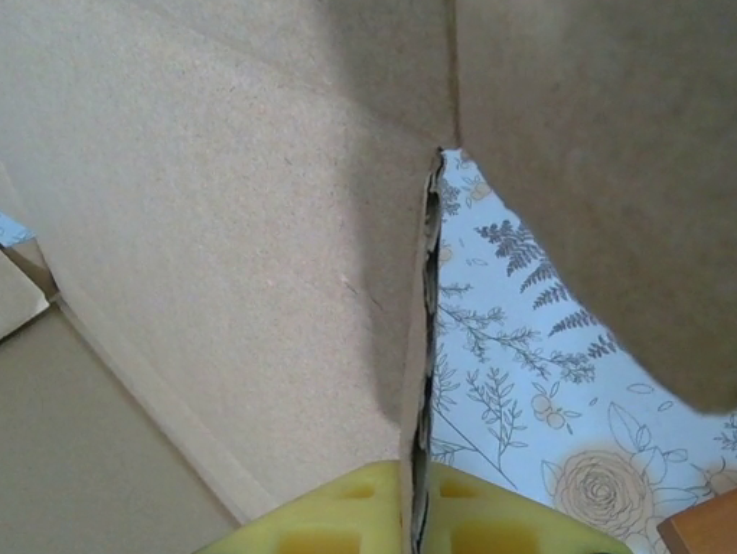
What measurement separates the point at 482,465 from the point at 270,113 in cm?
21.5

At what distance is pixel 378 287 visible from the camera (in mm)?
85

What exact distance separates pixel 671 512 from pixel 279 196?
232 mm

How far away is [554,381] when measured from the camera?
277mm

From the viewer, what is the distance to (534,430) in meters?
0.263

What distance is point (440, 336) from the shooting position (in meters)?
0.300

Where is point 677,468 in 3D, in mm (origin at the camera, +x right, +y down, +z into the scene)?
(139, 86, 244)

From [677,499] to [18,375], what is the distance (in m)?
0.336

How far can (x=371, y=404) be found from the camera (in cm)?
10.5

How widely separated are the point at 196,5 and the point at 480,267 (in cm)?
25.6

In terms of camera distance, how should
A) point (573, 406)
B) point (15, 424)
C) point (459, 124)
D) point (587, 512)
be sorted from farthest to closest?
point (15, 424) → point (573, 406) → point (587, 512) → point (459, 124)

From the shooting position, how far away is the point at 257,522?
72 millimetres

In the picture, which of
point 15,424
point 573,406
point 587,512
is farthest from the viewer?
point 15,424

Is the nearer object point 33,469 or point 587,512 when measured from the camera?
point 587,512

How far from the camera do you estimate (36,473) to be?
0.278 meters

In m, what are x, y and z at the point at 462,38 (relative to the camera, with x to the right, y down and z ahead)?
(0.009, -0.023, 0.054)

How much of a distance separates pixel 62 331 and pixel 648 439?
12.41 inches

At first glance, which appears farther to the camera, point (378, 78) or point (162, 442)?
point (162, 442)

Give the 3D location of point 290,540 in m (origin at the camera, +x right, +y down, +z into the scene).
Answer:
(-0.010, 0.033, 0.070)

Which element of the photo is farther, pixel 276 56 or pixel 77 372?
pixel 77 372

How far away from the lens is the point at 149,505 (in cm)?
26.1

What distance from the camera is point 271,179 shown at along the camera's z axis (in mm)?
95
